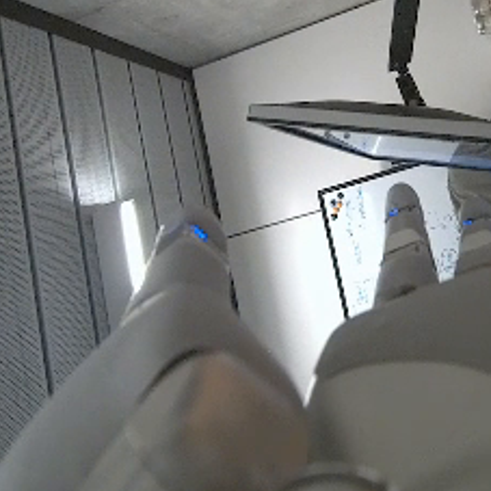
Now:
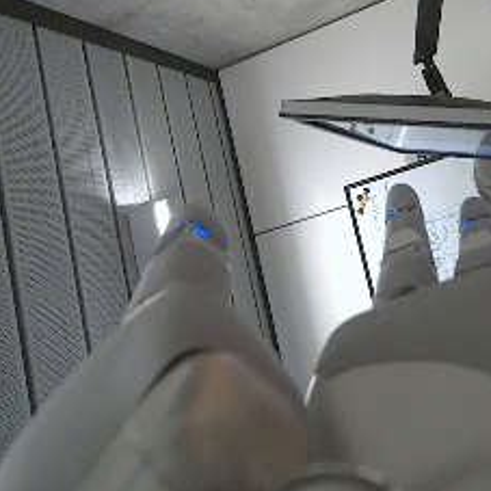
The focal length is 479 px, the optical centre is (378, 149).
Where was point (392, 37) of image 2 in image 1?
[369, 43]
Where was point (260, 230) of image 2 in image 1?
[232, 233]
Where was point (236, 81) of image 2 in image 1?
[211, 80]
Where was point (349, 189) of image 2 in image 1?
[322, 193]
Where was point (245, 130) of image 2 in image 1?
[218, 132]
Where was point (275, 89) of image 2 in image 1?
[251, 91]
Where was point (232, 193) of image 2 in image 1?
[203, 195]
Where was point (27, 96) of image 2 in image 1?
out of view
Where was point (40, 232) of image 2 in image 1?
out of view
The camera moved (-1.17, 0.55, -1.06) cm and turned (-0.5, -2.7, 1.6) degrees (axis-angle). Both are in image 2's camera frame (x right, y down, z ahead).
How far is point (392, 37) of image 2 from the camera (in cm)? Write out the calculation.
Match in image 1: (369, 43)
Lens distortion: small, but non-square pixels can throw off triangulation
Estimated depth: about 249.3 cm
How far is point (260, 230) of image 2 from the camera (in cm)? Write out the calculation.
Match in image 1: (232, 233)
Lens distortion: small, but non-square pixels can throw off triangulation
Estimated depth: about 256.9 cm
